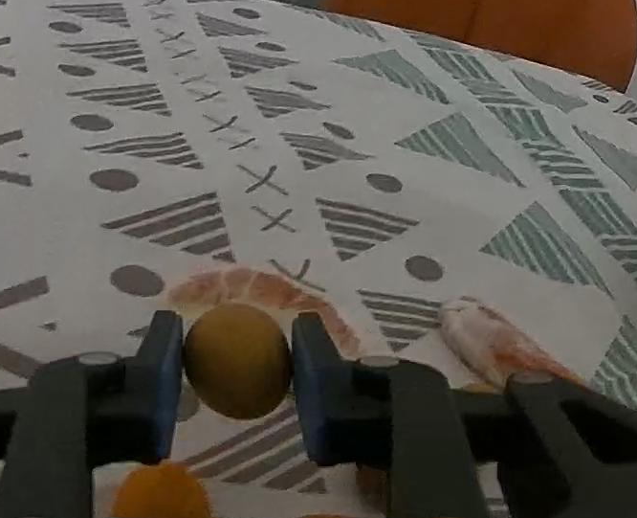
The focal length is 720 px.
* **the spot at (405, 459) or the spot at (519, 159) nearer camera:** The spot at (405, 459)
* **sensor-to-spot at (362, 150) distance:** 35.5 cm
* **estimated depth of the spot at (132, 3):** 40.2 cm
